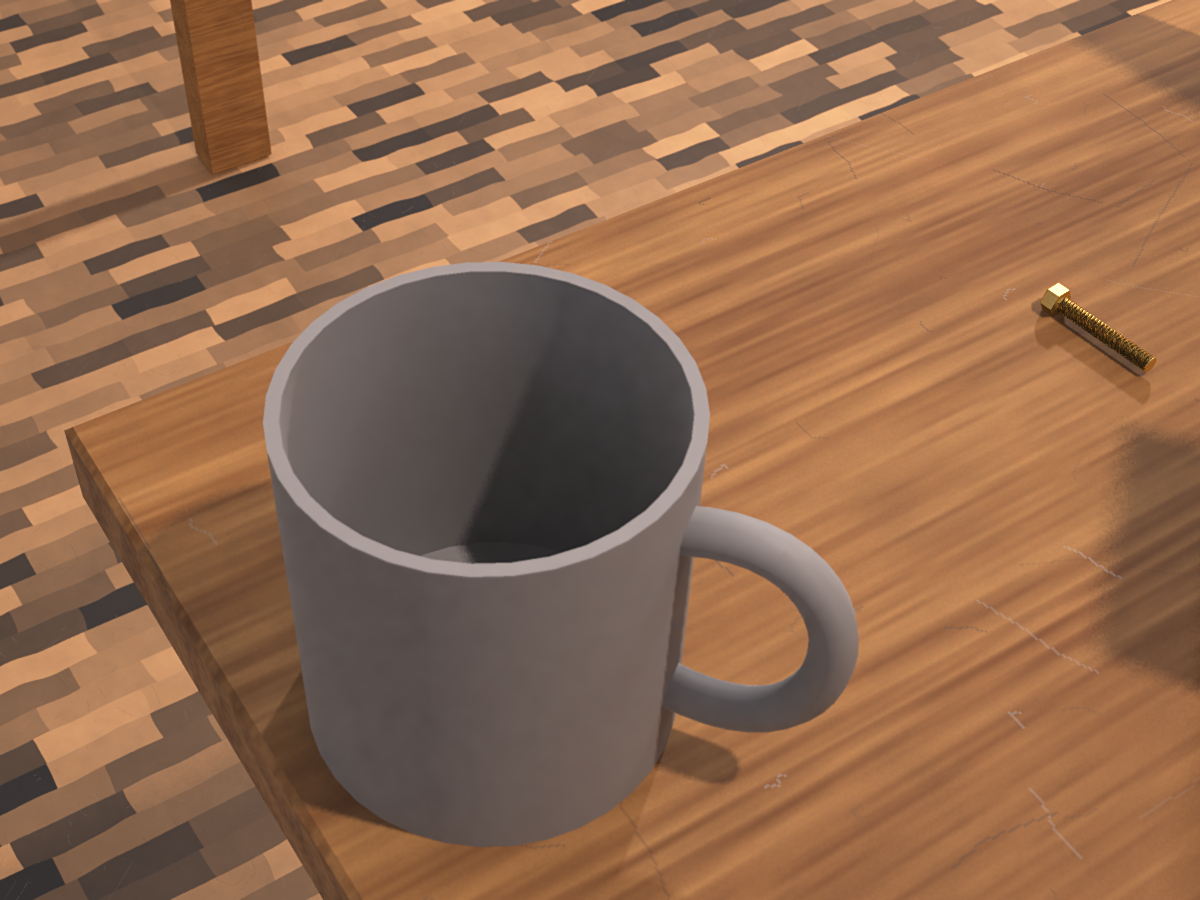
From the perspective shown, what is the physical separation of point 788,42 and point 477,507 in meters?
1.716

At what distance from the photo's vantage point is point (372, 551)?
0.294m

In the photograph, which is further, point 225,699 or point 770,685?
point 225,699

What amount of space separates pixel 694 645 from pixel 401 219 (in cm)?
141.3

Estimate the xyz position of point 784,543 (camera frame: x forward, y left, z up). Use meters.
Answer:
(0.314, -0.035, -0.018)

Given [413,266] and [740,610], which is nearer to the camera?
[740,610]

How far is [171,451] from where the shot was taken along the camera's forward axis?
1.420 ft

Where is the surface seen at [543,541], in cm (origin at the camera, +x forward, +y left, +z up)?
(40.7, 1.4, -2.2)

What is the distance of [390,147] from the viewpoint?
6.055 ft

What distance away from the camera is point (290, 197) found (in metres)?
1.778

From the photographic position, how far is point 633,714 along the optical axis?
34.3 centimetres

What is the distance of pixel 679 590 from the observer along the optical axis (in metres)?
0.332

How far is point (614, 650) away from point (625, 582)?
0.065ft

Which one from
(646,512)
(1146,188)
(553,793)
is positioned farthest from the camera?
(1146,188)

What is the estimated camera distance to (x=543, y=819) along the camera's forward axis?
352mm

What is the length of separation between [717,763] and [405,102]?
162.1 cm

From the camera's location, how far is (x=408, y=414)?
0.370 m
